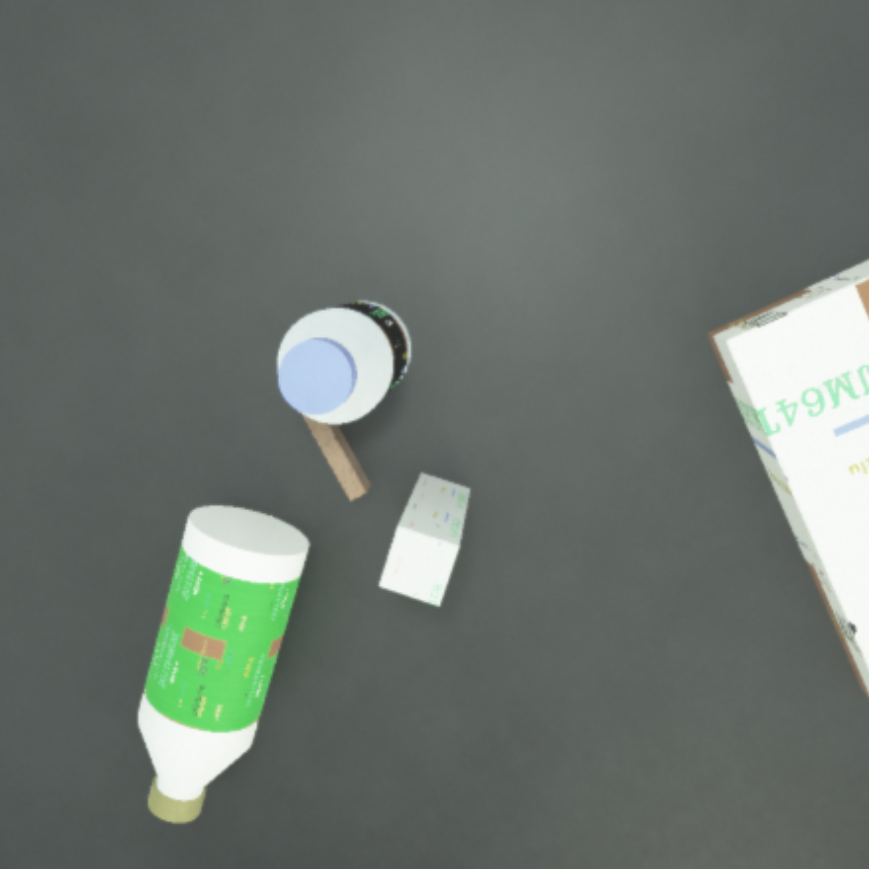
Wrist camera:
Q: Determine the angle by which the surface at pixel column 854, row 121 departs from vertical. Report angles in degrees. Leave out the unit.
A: 90
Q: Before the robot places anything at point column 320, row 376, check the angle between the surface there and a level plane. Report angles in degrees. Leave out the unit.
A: 0
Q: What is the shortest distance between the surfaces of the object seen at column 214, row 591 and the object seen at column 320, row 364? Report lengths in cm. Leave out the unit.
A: 7.9
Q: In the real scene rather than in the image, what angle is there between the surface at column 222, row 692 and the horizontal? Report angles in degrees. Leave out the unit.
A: 26
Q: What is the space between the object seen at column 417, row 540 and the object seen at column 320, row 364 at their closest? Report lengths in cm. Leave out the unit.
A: 4.7
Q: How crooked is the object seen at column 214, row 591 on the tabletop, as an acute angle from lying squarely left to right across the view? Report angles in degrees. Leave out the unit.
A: 73
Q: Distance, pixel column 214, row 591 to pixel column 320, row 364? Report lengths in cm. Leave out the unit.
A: 15.4
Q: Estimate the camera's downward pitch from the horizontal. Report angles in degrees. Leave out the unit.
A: 79
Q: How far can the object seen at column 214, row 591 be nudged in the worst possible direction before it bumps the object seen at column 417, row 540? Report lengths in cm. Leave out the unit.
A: 4.9
